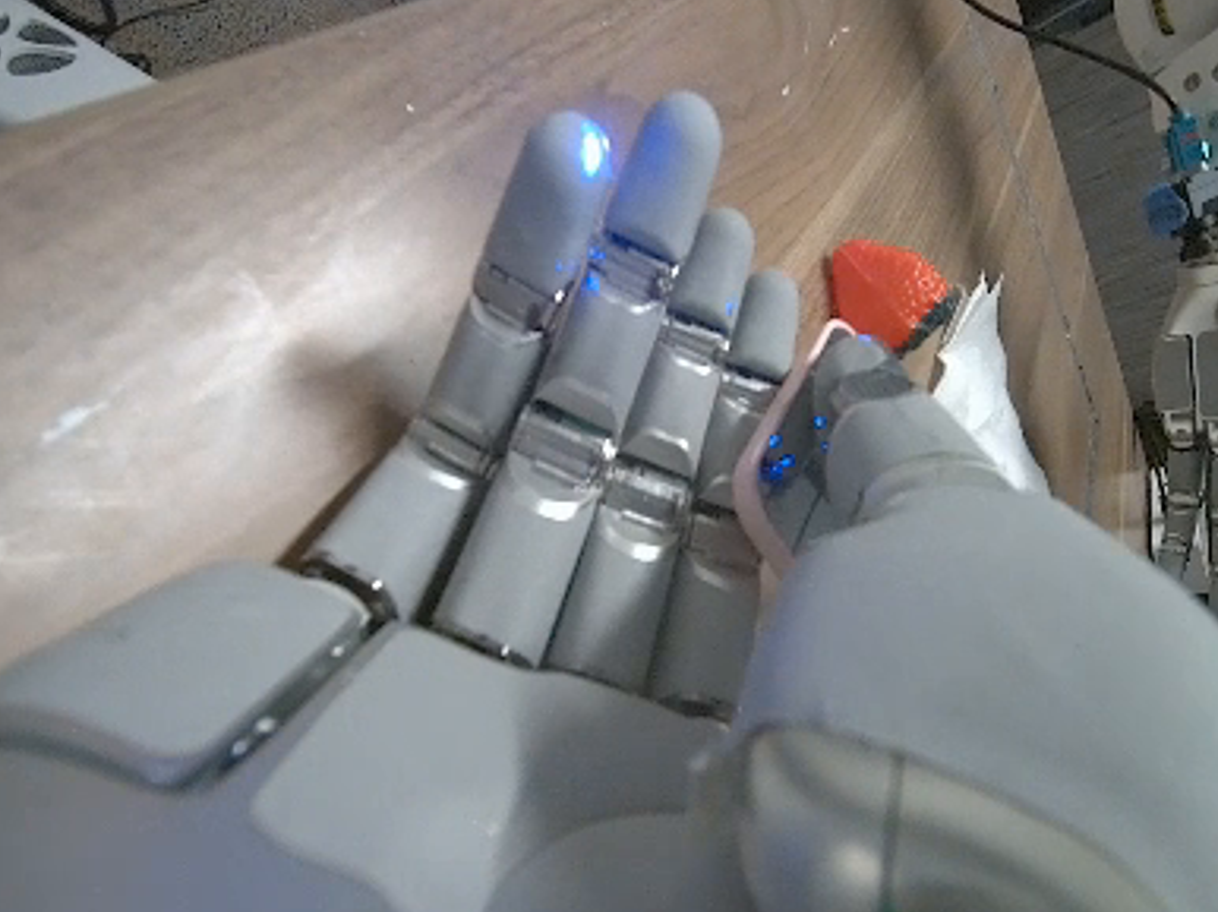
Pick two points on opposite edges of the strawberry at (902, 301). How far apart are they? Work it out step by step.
True size ≈ 5.2 cm
Edges: (825, 259), (944, 324)
Apparent size = √((944 − 825)² + (324 − 259)²) = 136 px
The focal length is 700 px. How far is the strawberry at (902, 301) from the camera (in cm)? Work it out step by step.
Distance from the camera = focal length × true size ÷ apparent size = 700 × 5.2 ÷ 136 = 26.8 cm
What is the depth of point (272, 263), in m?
0.125
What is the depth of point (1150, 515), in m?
0.802
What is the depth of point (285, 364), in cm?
12.5
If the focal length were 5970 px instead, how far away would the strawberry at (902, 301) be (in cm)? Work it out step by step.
Distance from the camera = focal length × true size ÷ apparent size = 5970 × 5.2 ÷ 136 = 228.3 cm
